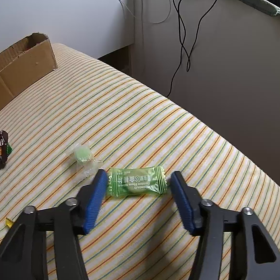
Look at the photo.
Measured point to point, the spot at pixel (133, 177) and the green wrapped candy at (136, 185) are 7mm apart.
Measured point to point, the spot at pixel (128, 176) and the spot at pixel (76, 225) are 66mm apart.
Measured point to point, the spot at pixel (237, 203) and the spot at pixel (79, 81) are 242mm apart.
